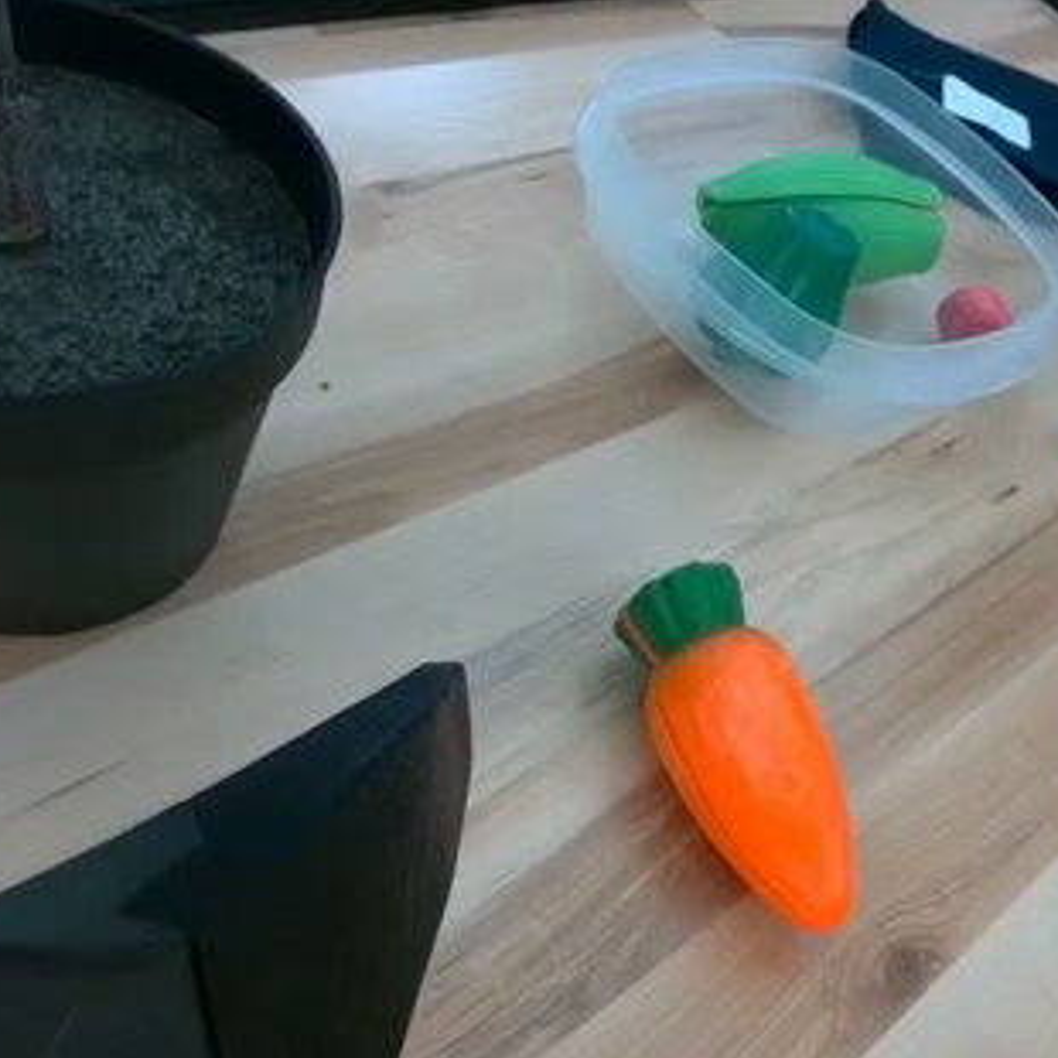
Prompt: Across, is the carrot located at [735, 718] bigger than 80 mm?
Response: No

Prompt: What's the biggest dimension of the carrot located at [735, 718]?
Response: 91 mm

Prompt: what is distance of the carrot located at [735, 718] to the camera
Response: 258 mm

